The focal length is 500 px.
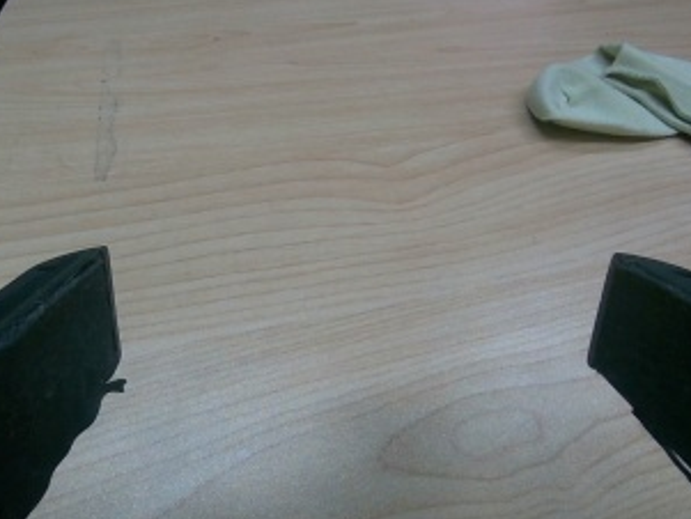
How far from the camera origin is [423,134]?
0.236 metres

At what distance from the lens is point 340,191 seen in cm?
20.2

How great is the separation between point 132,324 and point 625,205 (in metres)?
0.189

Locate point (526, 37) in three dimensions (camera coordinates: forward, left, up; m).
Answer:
(0.325, -0.115, 0.142)

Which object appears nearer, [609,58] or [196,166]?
[196,166]

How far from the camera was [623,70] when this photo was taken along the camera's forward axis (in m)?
0.259

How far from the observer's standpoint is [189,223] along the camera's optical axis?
0.183 metres

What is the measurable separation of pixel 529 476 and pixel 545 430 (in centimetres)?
1.4

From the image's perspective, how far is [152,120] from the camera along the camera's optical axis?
0.772 feet

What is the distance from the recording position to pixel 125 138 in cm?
22.2

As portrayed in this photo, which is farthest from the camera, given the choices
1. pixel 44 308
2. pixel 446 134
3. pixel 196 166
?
pixel 446 134

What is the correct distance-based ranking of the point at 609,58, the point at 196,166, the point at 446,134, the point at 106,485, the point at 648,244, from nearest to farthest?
the point at 106,485, the point at 648,244, the point at 196,166, the point at 446,134, the point at 609,58

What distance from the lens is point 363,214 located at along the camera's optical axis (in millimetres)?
191

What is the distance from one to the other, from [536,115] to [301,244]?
0.451ft

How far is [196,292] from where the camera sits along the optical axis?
0.160 m

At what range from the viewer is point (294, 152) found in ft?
0.722

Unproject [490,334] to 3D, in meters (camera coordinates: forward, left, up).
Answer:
(0.155, -0.043, -0.023)

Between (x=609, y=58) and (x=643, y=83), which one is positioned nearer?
(x=643, y=83)

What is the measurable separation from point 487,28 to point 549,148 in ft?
0.475

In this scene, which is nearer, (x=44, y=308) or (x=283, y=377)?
(x=44, y=308)

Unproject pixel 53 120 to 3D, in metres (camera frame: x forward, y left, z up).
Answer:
(0.232, 0.143, 0.068)

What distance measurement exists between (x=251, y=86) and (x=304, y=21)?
0.098m
